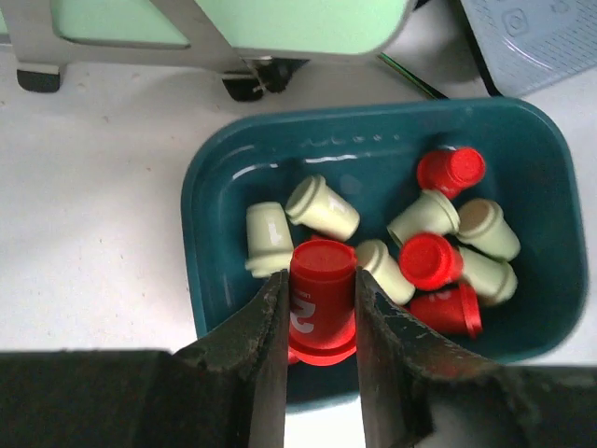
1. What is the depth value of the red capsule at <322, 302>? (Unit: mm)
131 millimetres.
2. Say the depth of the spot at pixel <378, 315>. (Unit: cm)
10 centimetres.
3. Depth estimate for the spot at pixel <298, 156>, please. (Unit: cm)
26 centimetres.
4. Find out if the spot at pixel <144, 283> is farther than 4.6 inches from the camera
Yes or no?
Yes.
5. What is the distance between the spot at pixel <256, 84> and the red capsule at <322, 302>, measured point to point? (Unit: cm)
18 centimetres.
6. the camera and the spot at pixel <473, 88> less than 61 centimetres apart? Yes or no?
Yes.
